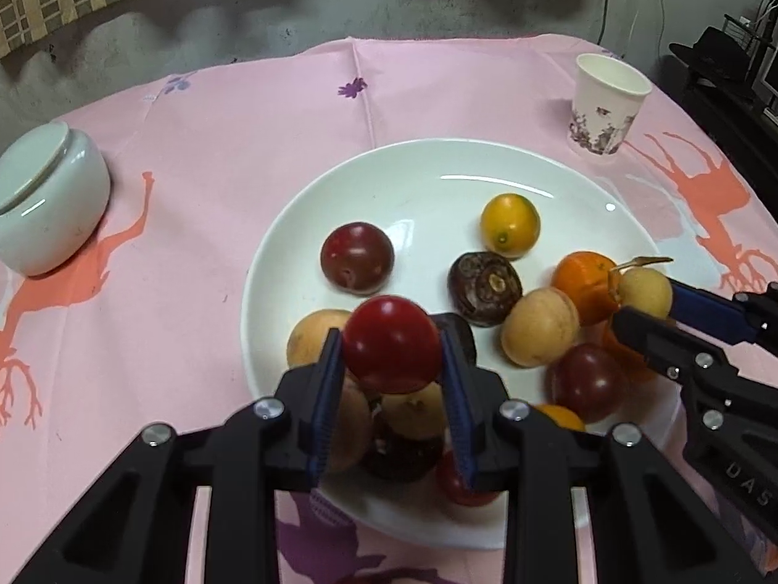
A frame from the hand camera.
### Does the red tomato at 391,343 have to move farther from or closer to the camera to get to the white jar at 66,195?
Farther.

### If the red tomato at 391,343 were picked up and set down at the white jar at 66,195, which way would it have moved across the image: left or right?
Left.

### With respect to the image's vertical axis, is the tan fruit at 538,332 displaced down or up from the white jar at 66,195?
Down.

